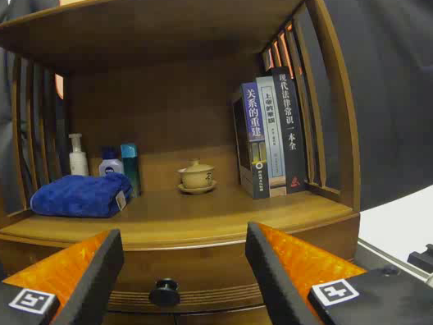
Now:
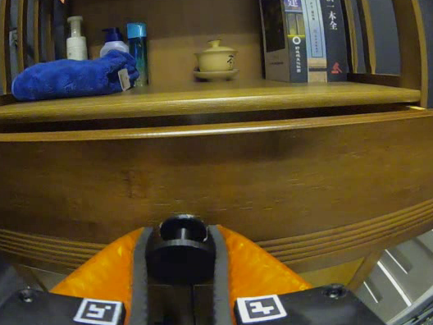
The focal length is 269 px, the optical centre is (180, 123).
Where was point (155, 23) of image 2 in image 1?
[144, 135]
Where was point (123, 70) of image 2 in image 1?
[119, 193]
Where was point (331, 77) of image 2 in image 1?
[290, 190]
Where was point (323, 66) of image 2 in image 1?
[283, 183]
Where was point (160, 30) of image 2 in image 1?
[149, 144]
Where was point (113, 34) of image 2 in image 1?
[109, 152]
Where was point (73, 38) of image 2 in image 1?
[75, 154]
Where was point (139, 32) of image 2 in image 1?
[132, 153]
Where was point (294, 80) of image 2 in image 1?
[258, 197]
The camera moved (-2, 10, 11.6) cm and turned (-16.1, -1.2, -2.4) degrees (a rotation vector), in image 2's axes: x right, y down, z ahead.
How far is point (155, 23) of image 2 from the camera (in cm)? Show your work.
Match in image 1: (144, 135)
Lens distortion: too large to triangulate
Depth by eye: about 56.4 cm
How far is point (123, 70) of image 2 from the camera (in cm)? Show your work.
Match in image 1: (119, 193)
Lens distortion: too large to triangulate
Depth by eye: about 42.0 cm
